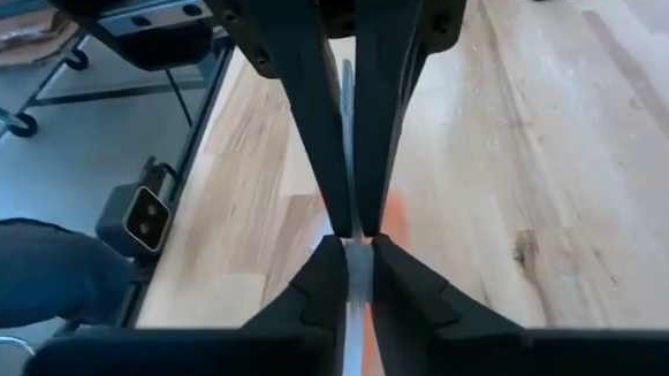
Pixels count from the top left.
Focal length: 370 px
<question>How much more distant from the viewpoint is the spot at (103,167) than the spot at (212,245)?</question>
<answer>1.280 meters</answer>
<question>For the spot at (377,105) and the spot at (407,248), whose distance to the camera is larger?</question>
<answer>the spot at (407,248)</answer>
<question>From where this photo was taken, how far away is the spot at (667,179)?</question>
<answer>0.271 meters</answer>
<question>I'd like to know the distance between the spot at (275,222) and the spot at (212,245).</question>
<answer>0.056 meters</answer>
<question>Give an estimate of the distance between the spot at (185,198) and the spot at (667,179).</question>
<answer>0.383 meters</answer>
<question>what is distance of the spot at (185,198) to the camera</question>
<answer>0.344 meters</answer>
